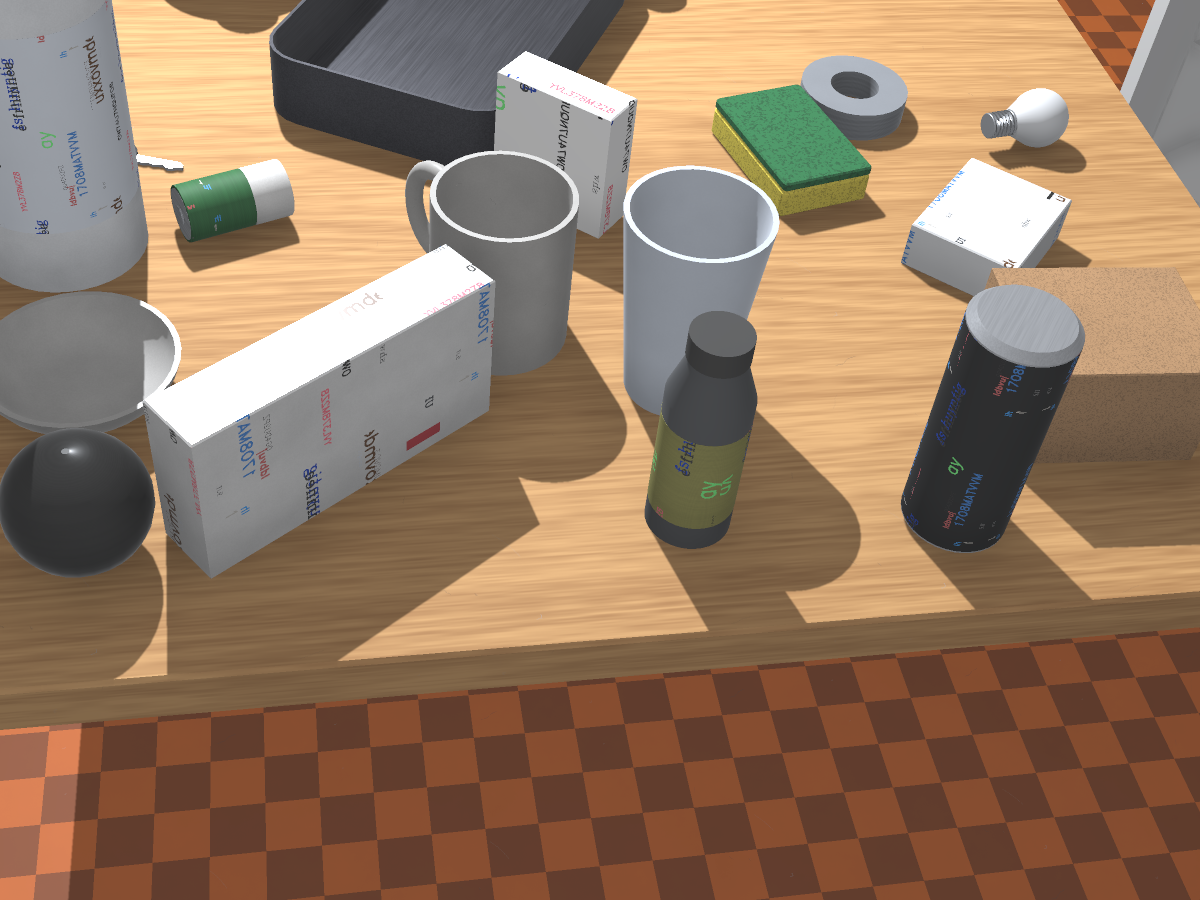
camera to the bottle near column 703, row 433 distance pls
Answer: 68.6 cm.
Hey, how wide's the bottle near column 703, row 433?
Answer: 4.1 cm.
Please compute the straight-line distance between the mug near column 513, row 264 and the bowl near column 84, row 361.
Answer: 22.9 cm.
